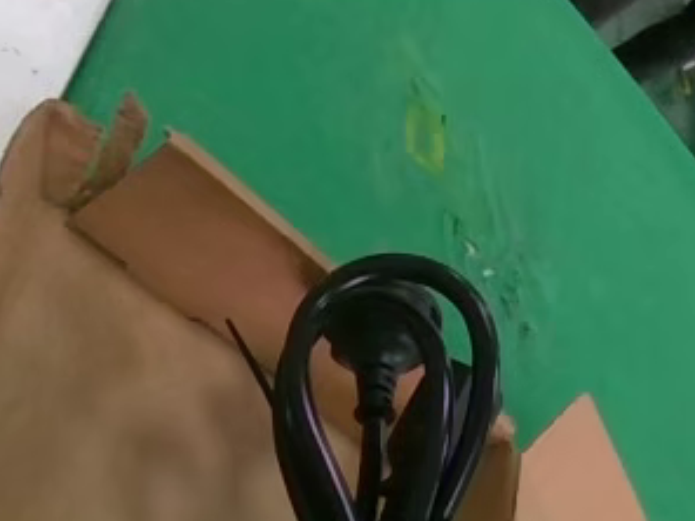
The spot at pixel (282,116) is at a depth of 41 centimetres.
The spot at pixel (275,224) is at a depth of 28 centimetres.
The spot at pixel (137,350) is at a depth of 29 centimetres.
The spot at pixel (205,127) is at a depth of 37 centimetres.
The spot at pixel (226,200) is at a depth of 27 centimetres.
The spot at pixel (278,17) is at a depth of 44 centimetres.
